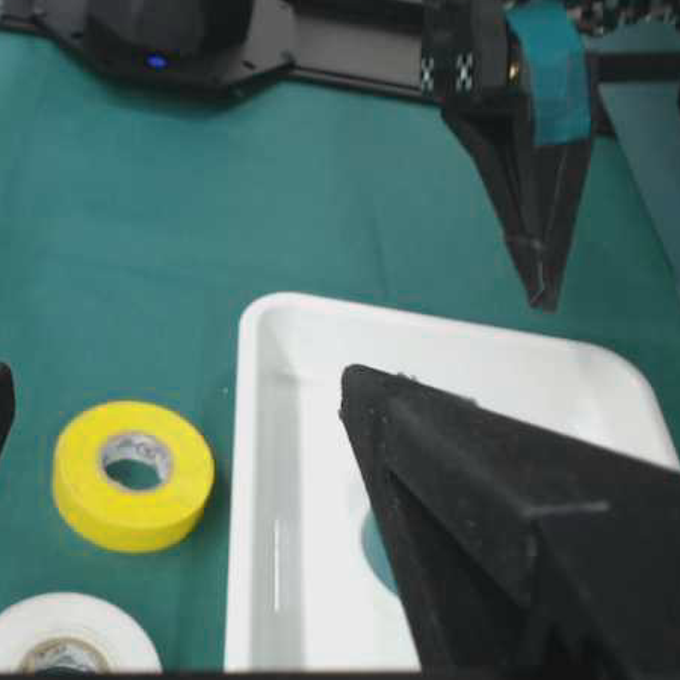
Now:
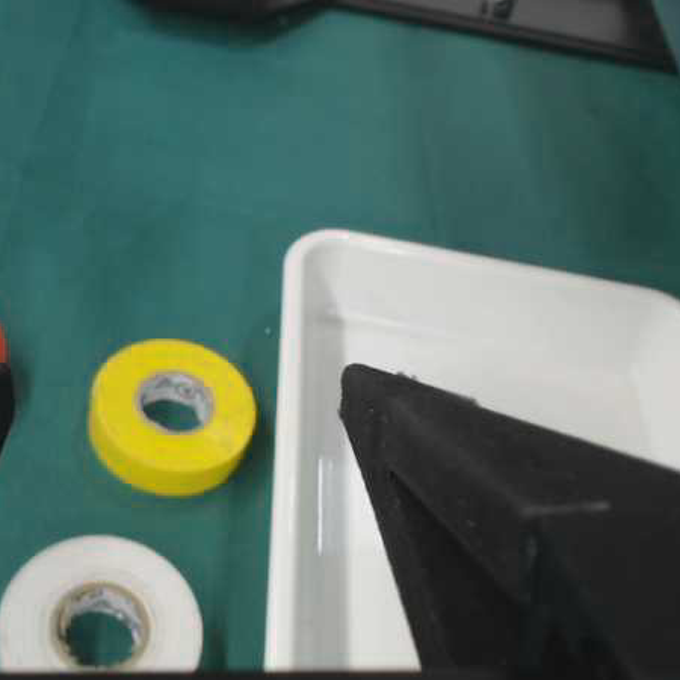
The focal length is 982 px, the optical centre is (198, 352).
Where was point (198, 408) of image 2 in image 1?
[159, 467]
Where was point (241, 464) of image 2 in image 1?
[199, 523]
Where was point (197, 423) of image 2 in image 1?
[157, 482]
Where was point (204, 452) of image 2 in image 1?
[165, 509]
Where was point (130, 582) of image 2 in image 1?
[93, 638]
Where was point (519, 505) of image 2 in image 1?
on the gripper
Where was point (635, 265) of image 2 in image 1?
[577, 320]
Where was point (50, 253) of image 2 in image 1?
[14, 319]
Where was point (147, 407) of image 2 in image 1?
[109, 466]
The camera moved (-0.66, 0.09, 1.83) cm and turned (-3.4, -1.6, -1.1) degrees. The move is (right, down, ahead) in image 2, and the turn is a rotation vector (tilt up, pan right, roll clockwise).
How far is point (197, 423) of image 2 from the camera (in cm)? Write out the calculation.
In image 1: (157, 482)
Lens distortion: small
Corrected for the turn = (157, 482) rotated by (3.4, 1.6, 1.1) degrees = (183, 422)
Disparity in x = 183 − 197 = -14 px
Pixels from centre = 183 − 198 = -15 px
Depth = (focal length × move right − pixels from centre × move ahead) / disparity = (982 × (-0.66) − (-15) × 1.83) / (-14) = (-648.12 − (-27.45)) / (-14) = -620.67 / (-14) = 44.3 cm
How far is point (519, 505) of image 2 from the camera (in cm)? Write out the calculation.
In image 1: it moves with the camera, so can't triangulate
Depth ≈ 9.0 cm
